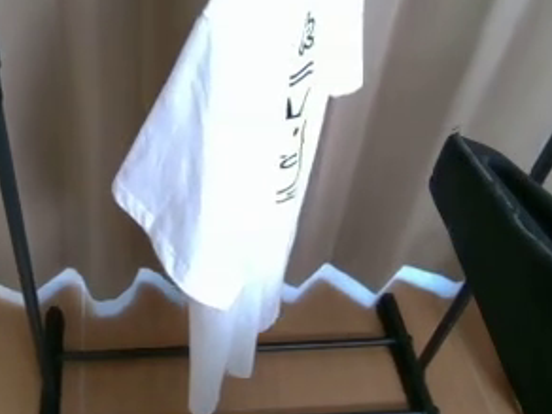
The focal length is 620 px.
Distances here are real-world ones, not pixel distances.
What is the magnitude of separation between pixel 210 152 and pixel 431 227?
1047mm

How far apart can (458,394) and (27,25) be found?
1.11m

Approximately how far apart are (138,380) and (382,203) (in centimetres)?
62.7

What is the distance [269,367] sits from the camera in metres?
1.34

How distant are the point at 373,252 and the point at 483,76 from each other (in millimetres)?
483

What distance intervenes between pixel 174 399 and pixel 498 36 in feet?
2.92

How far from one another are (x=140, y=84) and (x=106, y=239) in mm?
352

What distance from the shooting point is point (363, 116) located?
118.0 centimetres

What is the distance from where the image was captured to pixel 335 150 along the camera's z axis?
118.4 centimetres

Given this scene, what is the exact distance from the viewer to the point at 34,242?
121.9 centimetres

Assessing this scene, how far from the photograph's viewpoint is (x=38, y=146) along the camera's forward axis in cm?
102.9

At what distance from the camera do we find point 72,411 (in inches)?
47.55

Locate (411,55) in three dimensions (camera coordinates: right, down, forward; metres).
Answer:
(0.221, -0.255, 1.079)

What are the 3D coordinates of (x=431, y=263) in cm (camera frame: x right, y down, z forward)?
(35.8, 13.2, 153.7)

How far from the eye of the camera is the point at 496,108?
118.6 centimetres

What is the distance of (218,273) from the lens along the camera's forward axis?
0.55 m

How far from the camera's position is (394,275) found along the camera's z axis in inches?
58.37

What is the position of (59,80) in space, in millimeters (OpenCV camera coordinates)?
(-349, -206, 948)
